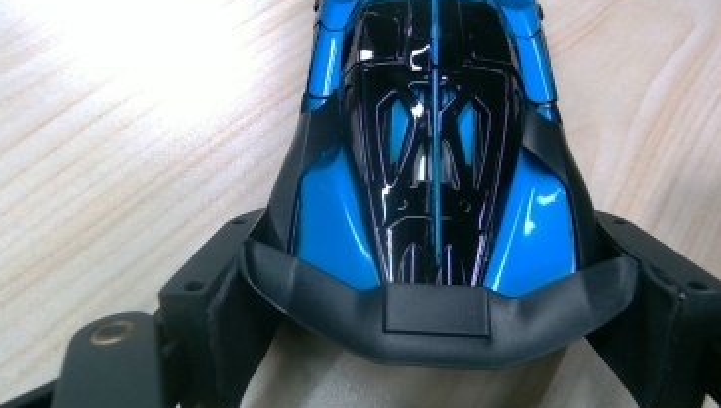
Operator: Let me know the depth of the car at (434,151). Measure in mm. Tell me briefly.
Robot: 80 mm.
Operator: Give me the depth of the surface at (165,103). Measure in mm. Tell me briefly.
Robot: Somewhere near 141 mm.
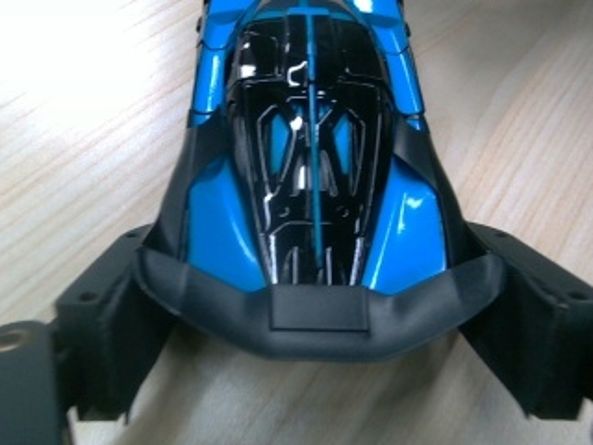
Operator: Let me know the depth of the car at (310,139). Measure in mm. Tell me briefly.
Robot: 82 mm.
Operator: Give me the depth of the surface at (228,102). Measure in mm. Tell me briefly.
Robot: Somewhere near 88 mm.
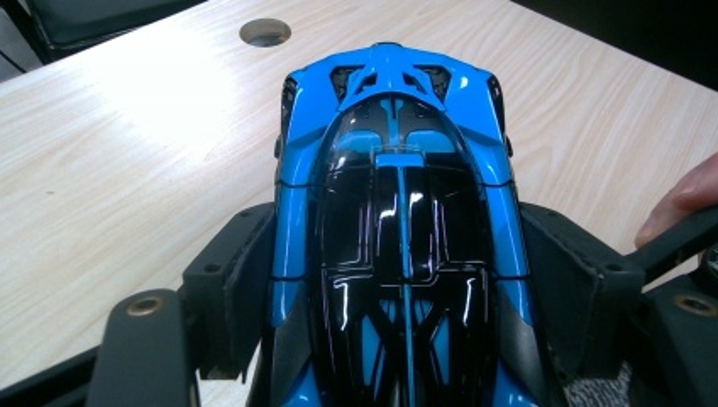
Operator: Let me know the depth of the blue toy car at (398,223). Measure in mm. Tell me briefly.
Robot: 81 mm.
Operator: Give me the depth of the surface at (598,153). Measure in mm. Tell me briefly.
Robot: Somewhere near 298 mm.
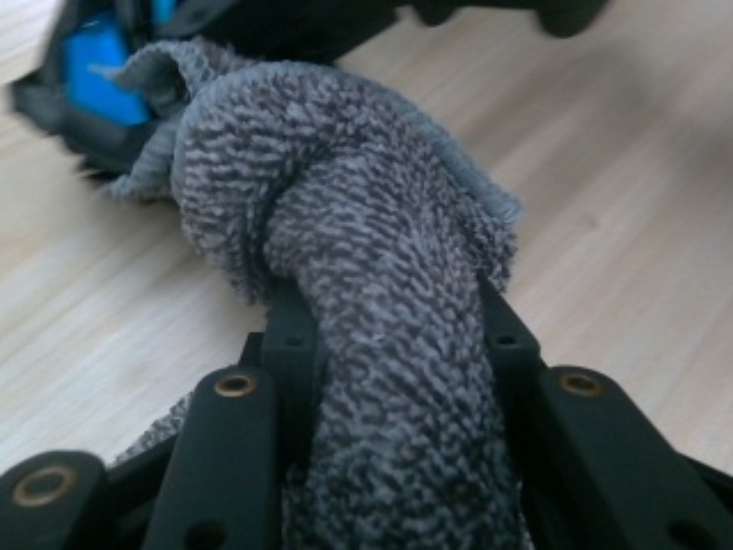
Operator: Let me know the depth of the grey terry cloth at (351,207). Measure in mm. Tell me briefly.
Robot: 73 mm.
Operator: Give me the depth of the surface at (195,85). Measure in mm. Tell me briefly.
Robot: Somewhere near 79 mm.
